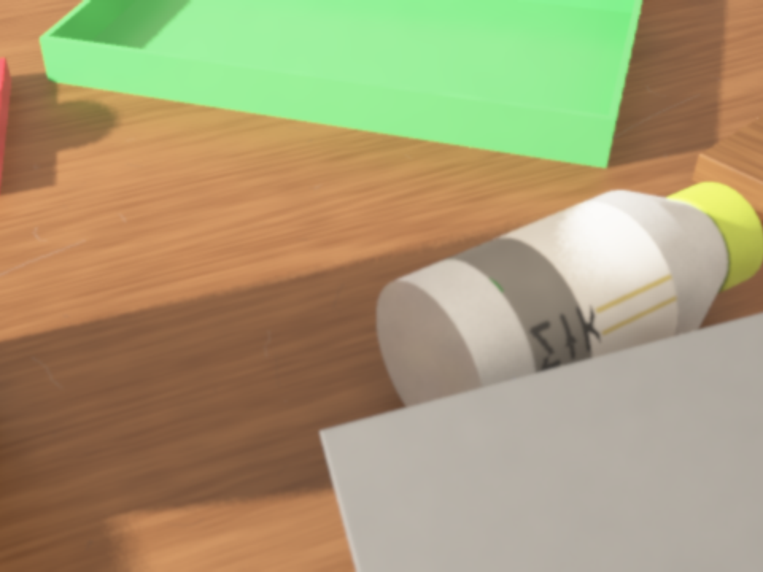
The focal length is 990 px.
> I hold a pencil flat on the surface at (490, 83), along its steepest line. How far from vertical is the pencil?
Approx. 90°.
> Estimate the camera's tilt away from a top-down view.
Approx. 50°.
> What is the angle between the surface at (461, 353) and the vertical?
Approx. 1°.
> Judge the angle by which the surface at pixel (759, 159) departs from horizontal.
Approx. 0°.
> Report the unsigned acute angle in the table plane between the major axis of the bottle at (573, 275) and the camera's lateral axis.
Approx. 34°.
